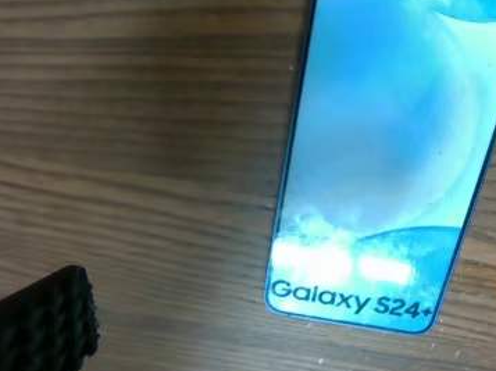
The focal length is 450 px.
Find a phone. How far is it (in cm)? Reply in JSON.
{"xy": [425, 7], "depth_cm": 14.9}
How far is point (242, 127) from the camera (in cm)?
17.6
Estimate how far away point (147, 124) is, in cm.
17.7
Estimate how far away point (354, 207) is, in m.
0.176
